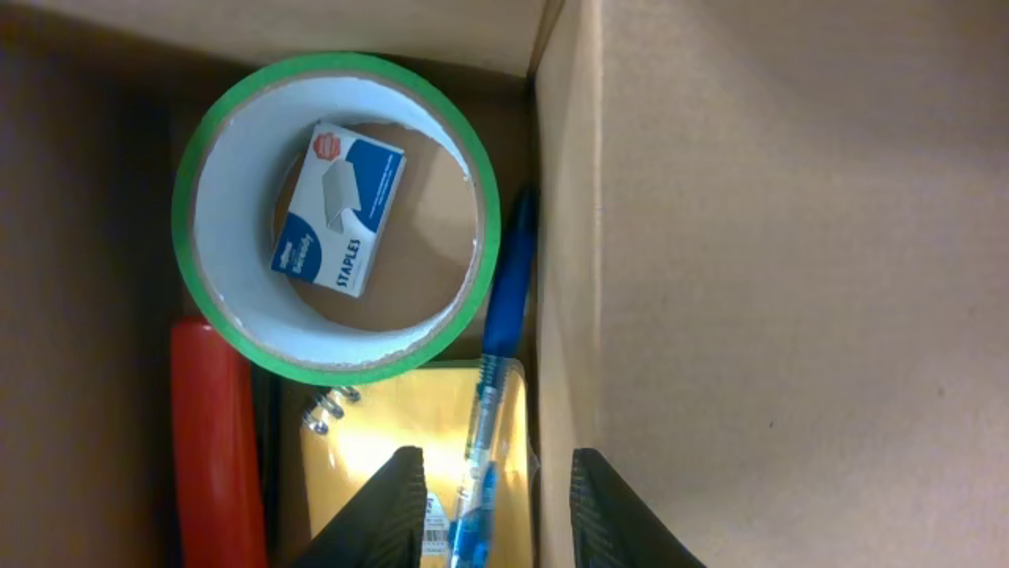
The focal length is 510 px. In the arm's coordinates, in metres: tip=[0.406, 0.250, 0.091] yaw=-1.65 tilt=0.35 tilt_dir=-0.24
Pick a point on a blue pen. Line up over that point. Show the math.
Blue pen: pixel (503, 341)
Going straight down, the gripper lands at: (487, 370)
Error right in the image ≈ 0.005 m
Error up in the image ≈ 0.009 m
Image right, in the arm's axes = (cos(yaw), sin(yaw)) = (cos(-1.65), sin(-1.65)) = (-0.079, -0.997)
Image up, in the arm's axes = (-sin(yaw), cos(yaw)) = (0.997, -0.079)
Move = error right × image right + error up × image up = 0.005 × (-0.079, -0.997) + 0.009 × (0.997, -0.079) = (0.009, -0.006) m
New position = tip + move = (0.406, 0.250) + (0.009, -0.006) = (0.415, 0.244) m
Length of the move = √(0.009² + (-0.006)²) = 0.011 m
Lined up before the move (within 0.02 m)? 0.011 < 0.02, so yes
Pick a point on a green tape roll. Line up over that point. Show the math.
Green tape roll: pixel (450, 270)
Going straight down, the gripper lands at: (487, 370)
Error right in the image ≈ -0.014 m
Error up in the image ≈ 0.032 m
Image right, in the arm's axes = (cos(yaw), sin(yaw)) = (cos(-1.65), sin(-1.65)) = (-0.079, -0.997)
Image up, in the arm's axes = (-sin(yaw), cos(yaw)) = (0.997, -0.079)
Move = error right × image right + error up × image up = -0.014 × (-0.079, -0.997) + 0.032 × (0.997, -0.079) = (0.033, 0.011) m
New position = tip + move = (0.406, 0.250) + (0.033, 0.011) = (0.439, 0.261) m
Length of the move = √(0.033² + 0.011²) = 0.035 m
Lined up before the move (within 0.02 m)? 0.035 ≥ 0.02, so no
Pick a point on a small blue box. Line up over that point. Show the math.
Small blue box: pixel (336, 209)
Going straight down, the gripper lands at: (487, 370)
Error right in the image ≈ -0.051 m
Error up in the image ≈ 0.053 m
Image right, in the arm's axes = (cos(yaw), sin(yaw)) = (cos(-1.65), sin(-1.65)) = (-0.079, -0.997)
Image up, in the arm's axes = (-sin(yaw), cos(yaw)) = (0.997, -0.079)
Move = error right × image right + error up × image up = -0.051 × (-0.079, -0.997) + 0.053 × (0.997, -0.079) = (0.057, 0.047) m
New position = tip + move = (0.406, 0.250) + (0.057, 0.047) = (0.463, 0.297) m
Length of the move = √(0.057² + 0.047²) = 0.074 m
Lined up before the move (within 0.02 m)? 0.074 ≥ 0.02, so no
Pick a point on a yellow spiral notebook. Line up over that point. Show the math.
Yellow spiral notebook: pixel (371, 450)
Going straight down, the gripper lands at: (487, 370)
Error right in the image ≈ -0.040 m
Error up in the image ≈ -0.029 m
Image right, in the arm's axes = (cos(yaw), sin(yaw)) = (cos(-1.65), sin(-1.65)) = (-0.079, -0.997)
Image up, in the arm's axes = (-sin(yaw), cos(yaw)) = (0.997, -0.079)
Move = error right × image right + error up × image up = -0.040 × (-0.079, -0.997) + (-0.029) × (0.997, -0.079) = (-0.026, 0.042) m
New position = tip + move = (0.406, 0.250) + (-0.026, 0.042) = (0.380, 0.292) m
Length of the move = √((-0.026)² + 0.042²) = 0.049 m
Lined up before the move (within 0.02 m)? 0.049 ≥ 0.02, so no
